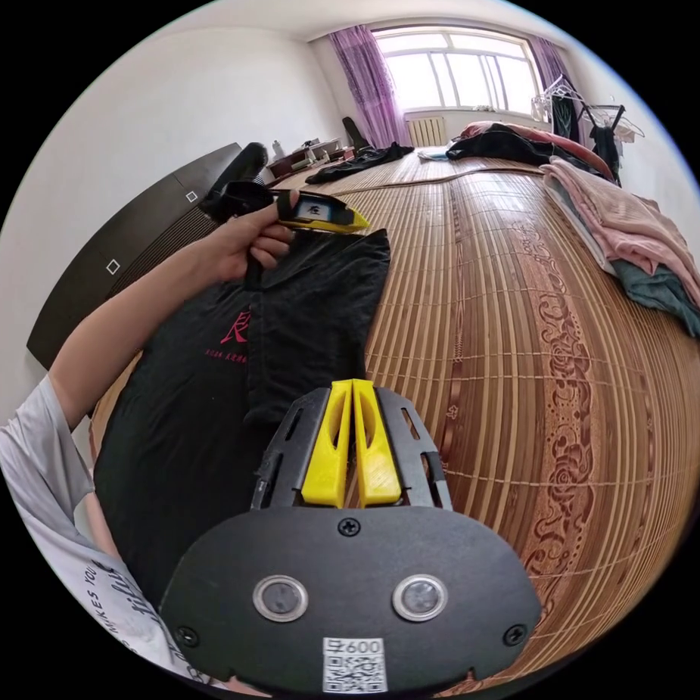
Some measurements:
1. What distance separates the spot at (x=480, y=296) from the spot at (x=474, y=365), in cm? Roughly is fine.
9
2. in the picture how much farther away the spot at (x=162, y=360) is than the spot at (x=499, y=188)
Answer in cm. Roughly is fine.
9
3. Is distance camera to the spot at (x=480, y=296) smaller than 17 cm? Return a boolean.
False
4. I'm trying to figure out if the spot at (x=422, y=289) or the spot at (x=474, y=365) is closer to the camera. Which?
spot at (x=474, y=365)
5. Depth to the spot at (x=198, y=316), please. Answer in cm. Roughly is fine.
46
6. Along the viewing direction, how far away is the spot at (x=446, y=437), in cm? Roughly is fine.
17
